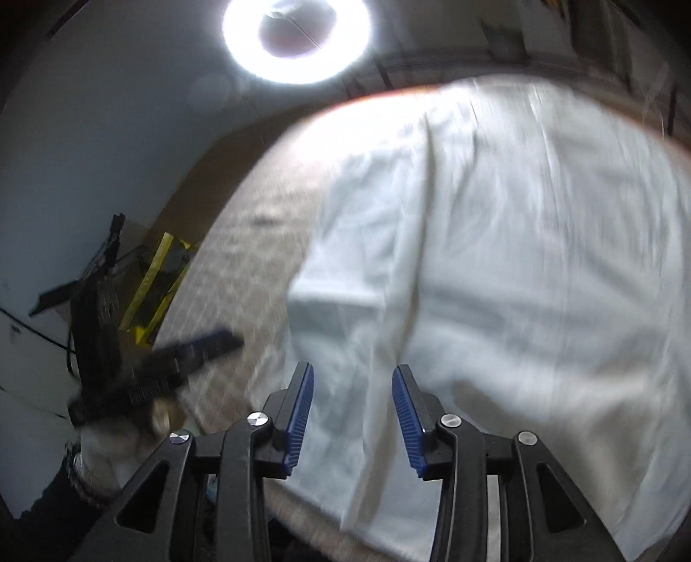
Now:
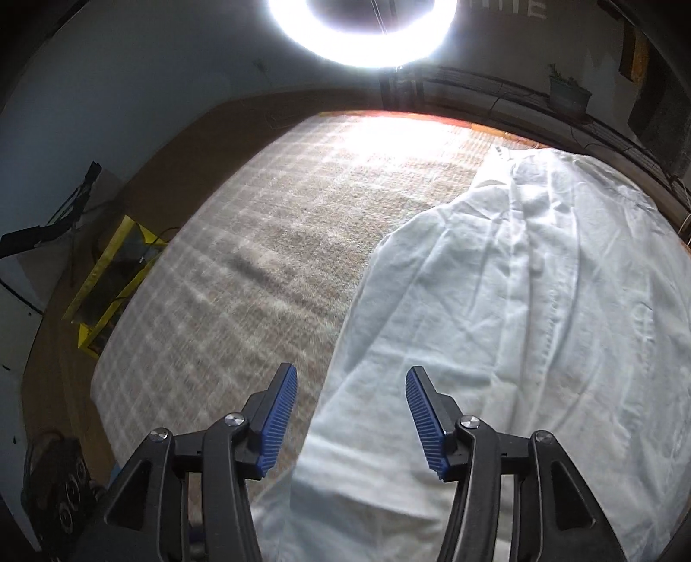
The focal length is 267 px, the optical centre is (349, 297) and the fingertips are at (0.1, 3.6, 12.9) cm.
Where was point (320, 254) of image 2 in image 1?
[305, 198]
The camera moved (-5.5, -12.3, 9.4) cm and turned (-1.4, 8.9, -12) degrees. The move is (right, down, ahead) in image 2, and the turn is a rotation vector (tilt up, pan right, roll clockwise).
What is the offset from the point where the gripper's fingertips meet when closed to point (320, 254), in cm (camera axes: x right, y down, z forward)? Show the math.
Match in image 1: (305, 198)
Lens distortion: too large to triangulate
Estimated depth ≈ 23.6 cm
Right of the camera = (x - centre x) · depth / focal length = (320 - 349) · 23.6 / 267 = -2.6 cm
Down from the camera = (y - centre y) · depth / focal length = (254 - 297) · 23.6 / 267 = -3.8 cm
Offset = (right, down, depth) - fingertips = (-2.6, -3.8, 23.6) - (0.1, 3.6, 12.9) = (-2.7, -7.4, 10.7) cm
Between the fingers? no
